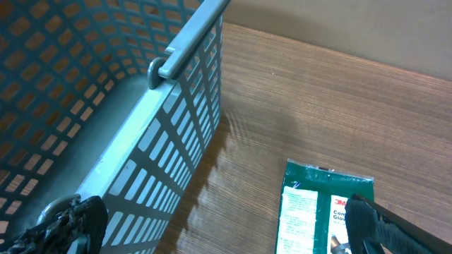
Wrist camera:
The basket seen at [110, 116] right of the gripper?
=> no
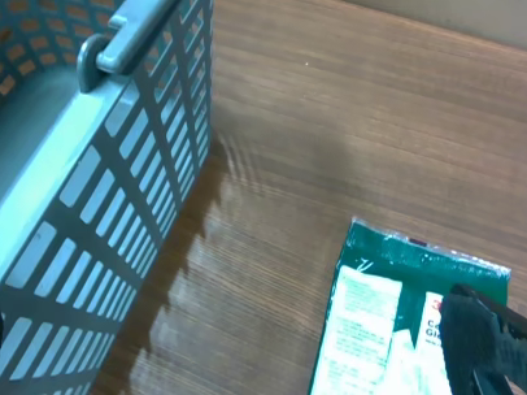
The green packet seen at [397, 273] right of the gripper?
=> yes
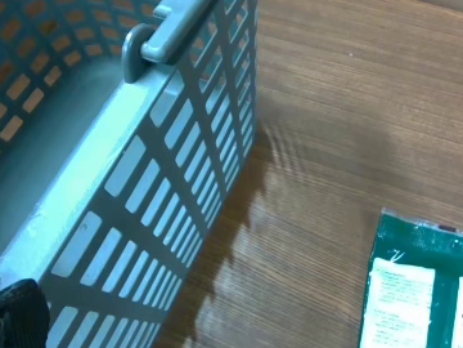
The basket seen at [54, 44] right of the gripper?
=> no
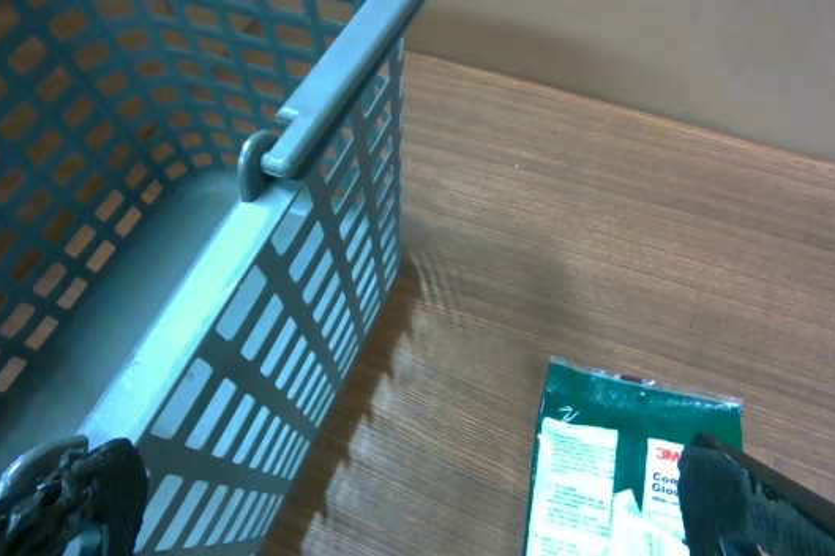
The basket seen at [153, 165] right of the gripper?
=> no
